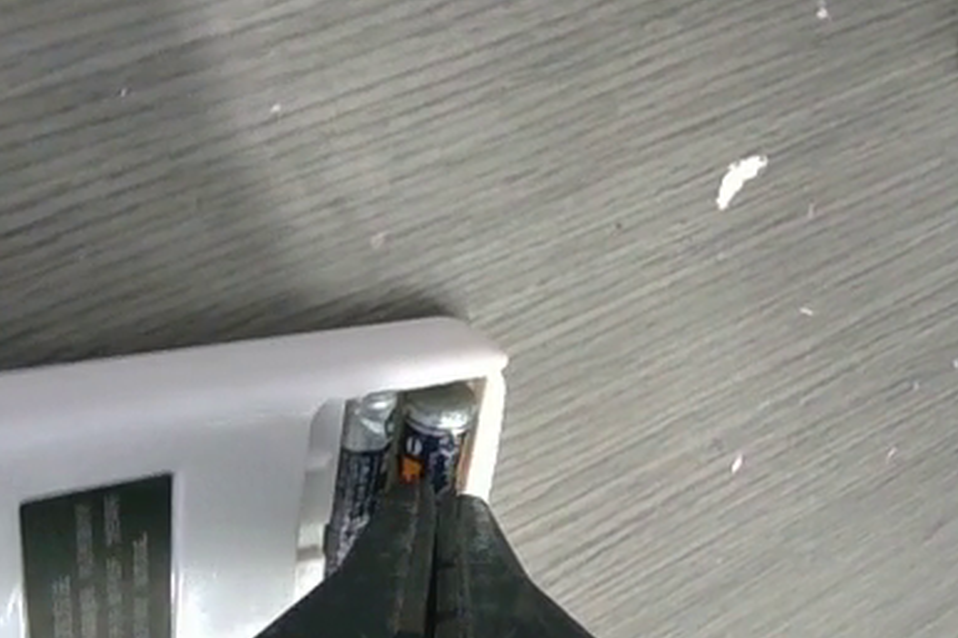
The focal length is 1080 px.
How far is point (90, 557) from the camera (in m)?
0.125
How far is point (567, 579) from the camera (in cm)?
20.2
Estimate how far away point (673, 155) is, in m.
0.162
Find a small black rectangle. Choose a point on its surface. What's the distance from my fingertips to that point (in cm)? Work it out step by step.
Where the fingertips would meet: pixel (426, 510), depth ≈ 14.9 cm
Small black rectangle: pixel (95, 534), depth ≈ 12.4 cm
Forward = object depth - fingertip depth = 12.4 - 14.9 = -2.5 cm
Right of the fingertips ≈ -3.8 cm
Down from the fingertips ≈ 0.0 cm
Total distance = sqrt(forward^2 + right^2 + down^2) = sqrt((-2.5)^2 + (-3.8)^2 + 0.0^2) = 4.5 cm
